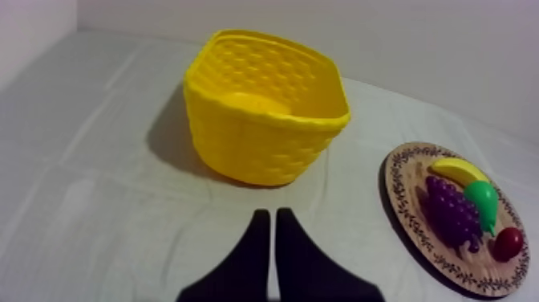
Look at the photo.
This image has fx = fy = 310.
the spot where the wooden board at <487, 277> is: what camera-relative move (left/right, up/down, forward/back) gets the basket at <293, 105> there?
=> right 272 millimeters, down 258 millimeters and back 181 millimeters
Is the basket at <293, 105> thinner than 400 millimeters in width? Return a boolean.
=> true
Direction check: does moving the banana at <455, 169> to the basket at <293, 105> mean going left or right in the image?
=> left
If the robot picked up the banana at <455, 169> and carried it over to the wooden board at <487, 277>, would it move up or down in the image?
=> down
